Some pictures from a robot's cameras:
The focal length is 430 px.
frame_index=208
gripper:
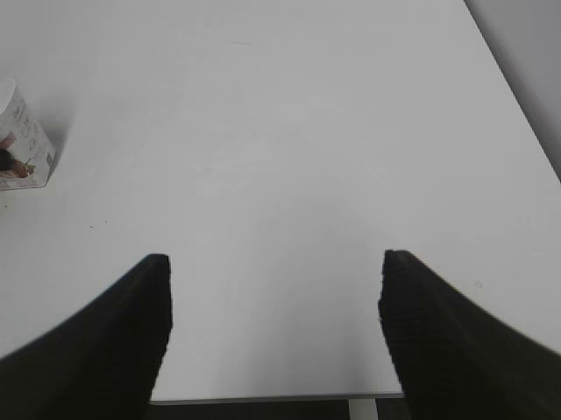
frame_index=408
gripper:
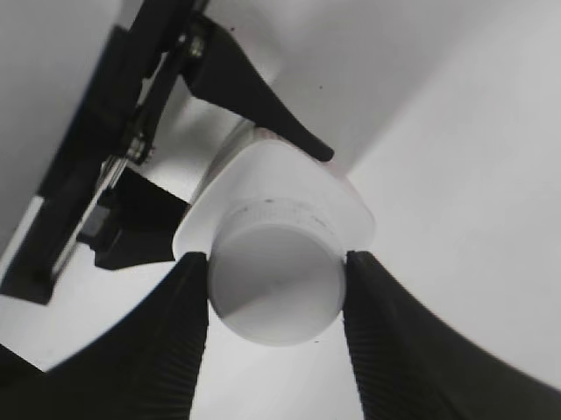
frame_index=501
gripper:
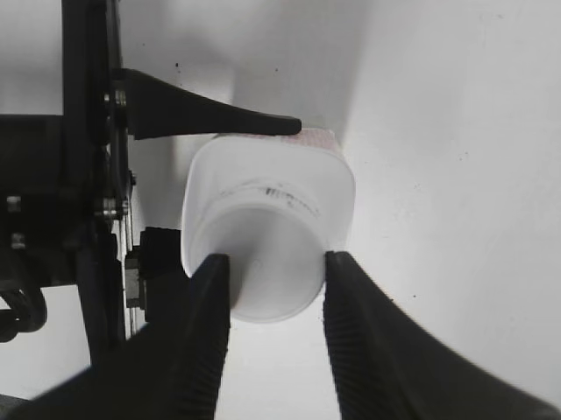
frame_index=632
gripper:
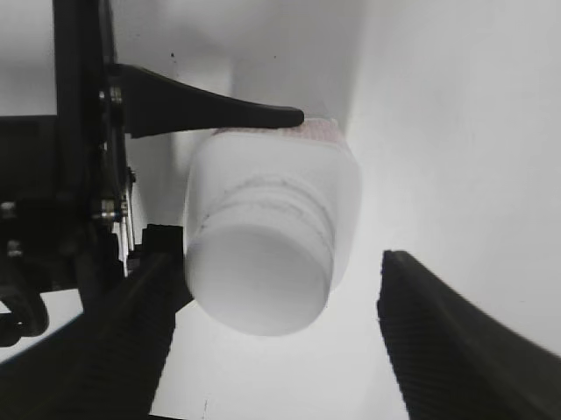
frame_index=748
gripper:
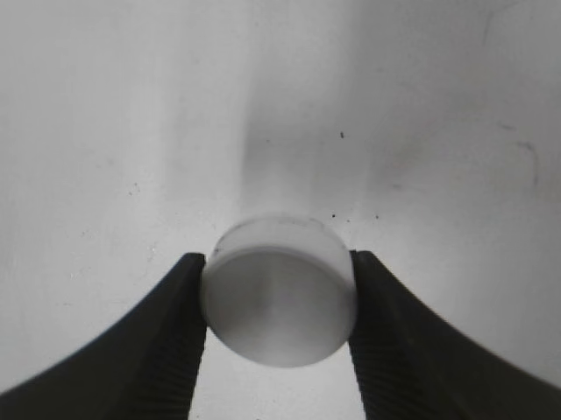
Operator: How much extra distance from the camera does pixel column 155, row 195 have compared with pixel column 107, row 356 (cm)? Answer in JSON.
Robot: {"answer_cm": 8.8}
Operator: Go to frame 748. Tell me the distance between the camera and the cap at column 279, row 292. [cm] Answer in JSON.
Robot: {"answer_cm": 10.2}
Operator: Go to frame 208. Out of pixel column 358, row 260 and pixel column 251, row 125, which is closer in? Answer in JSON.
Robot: {"answer": "pixel column 358, row 260"}
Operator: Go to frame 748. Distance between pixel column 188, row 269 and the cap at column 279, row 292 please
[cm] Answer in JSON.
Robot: {"answer_cm": 2.3}
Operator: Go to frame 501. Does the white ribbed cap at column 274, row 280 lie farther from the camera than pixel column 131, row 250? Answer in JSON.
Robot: {"answer": false}
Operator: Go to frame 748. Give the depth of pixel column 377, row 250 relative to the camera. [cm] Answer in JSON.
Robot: {"answer_cm": 14.9}
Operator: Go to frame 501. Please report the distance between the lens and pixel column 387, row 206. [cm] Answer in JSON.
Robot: {"answer_cm": 24.1}
